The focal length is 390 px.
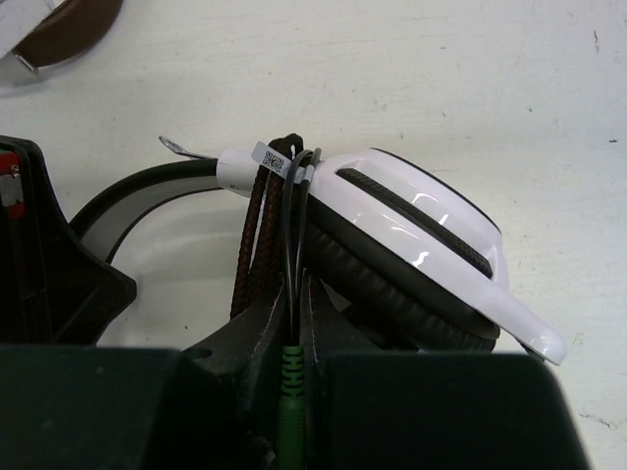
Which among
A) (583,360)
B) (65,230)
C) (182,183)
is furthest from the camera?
(583,360)

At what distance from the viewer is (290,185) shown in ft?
0.43

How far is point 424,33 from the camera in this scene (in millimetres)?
260

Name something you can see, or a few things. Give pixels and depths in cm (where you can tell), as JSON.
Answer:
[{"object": "dark braided cable", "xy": [256, 235]}, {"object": "headphones", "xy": [414, 245], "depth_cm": 12.4}, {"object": "green plug", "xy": [294, 394], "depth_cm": 9.3}]

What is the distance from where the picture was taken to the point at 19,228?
0.12 metres

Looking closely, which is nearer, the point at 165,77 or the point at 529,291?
the point at 529,291

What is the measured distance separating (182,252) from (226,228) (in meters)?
0.03

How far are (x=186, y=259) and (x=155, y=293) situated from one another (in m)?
0.03

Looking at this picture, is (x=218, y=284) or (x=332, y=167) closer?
(x=332, y=167)

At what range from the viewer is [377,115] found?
0.25m

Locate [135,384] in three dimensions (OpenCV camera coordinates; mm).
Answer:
(-16, 13, 34)

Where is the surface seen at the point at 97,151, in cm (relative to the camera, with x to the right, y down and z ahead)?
(-14.4, -5.6, 25.9)

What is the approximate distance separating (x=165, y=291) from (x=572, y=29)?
30.9 centimetres

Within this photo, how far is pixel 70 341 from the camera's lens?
0.17m

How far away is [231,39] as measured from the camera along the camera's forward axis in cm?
27.0

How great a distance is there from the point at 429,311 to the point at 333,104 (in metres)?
0.17

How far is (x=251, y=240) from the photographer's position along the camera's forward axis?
0.14m

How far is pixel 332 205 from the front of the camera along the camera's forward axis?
0.13m
